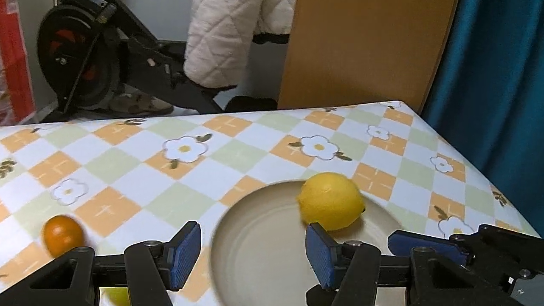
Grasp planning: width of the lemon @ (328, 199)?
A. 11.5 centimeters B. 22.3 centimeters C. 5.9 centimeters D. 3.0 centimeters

C

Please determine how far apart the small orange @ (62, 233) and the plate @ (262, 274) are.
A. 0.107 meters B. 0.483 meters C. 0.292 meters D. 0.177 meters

D

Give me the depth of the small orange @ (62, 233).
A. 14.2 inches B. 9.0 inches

B

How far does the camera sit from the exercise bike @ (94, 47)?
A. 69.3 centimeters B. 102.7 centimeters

B

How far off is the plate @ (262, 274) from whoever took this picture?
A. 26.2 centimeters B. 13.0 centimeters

A

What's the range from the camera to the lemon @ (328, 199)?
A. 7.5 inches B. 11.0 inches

B

